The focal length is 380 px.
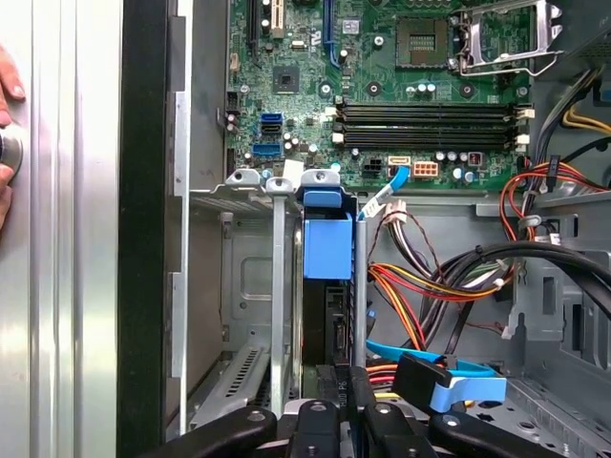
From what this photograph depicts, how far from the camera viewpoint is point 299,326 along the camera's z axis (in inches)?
6.82

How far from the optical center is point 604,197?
0.713 feet

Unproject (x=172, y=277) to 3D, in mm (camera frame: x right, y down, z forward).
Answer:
(-56, 18, 158)

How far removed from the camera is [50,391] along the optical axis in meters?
0.334

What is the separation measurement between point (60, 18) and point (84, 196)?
0.159 metres

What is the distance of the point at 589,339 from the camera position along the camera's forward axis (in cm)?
29.0

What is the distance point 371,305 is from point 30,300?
0.304 meters

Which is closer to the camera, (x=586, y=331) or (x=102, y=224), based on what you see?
(x=586, y=331)

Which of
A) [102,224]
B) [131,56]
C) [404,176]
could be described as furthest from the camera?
[102,224]

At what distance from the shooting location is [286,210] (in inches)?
6.85

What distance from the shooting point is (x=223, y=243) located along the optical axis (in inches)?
12.75

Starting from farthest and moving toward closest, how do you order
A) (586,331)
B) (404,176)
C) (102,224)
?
(102,224)
(586,331)
(404,176)

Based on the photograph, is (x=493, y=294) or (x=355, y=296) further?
(x=493, y=294)

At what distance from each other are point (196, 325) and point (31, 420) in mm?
225

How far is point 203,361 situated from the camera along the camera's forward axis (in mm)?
252

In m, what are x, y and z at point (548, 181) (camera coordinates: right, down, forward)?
(0.172, -0.037, 0.264)

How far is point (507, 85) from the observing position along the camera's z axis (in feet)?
0.993

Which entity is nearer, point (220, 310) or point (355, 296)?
point (355, 296)

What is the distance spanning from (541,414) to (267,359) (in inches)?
7.11

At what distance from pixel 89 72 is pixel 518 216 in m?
0.382

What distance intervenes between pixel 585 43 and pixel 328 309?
0.847 ft

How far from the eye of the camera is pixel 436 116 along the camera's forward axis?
0.986 ft

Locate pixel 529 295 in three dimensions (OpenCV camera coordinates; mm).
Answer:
(156, 43, 261)
